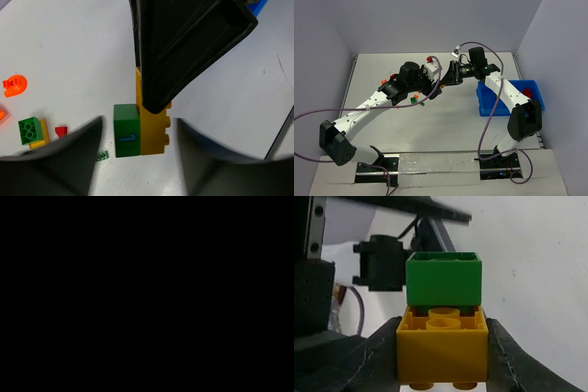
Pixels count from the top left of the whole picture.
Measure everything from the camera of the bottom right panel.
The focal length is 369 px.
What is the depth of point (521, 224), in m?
0.474
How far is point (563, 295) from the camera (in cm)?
41.3
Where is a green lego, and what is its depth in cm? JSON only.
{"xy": [445, 279], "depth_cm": 15.2}
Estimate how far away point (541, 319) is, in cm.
44.2
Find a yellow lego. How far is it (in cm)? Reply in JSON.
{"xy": [442, 349], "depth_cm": 12.5}
